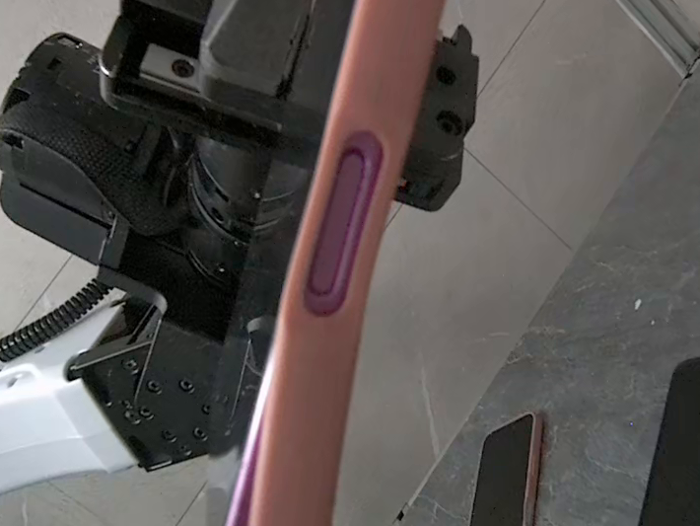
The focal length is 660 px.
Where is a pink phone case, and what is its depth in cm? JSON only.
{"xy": [399, 55], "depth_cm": 8.1}
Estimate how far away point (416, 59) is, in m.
0.081
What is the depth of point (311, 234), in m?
0.081
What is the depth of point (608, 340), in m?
0.608
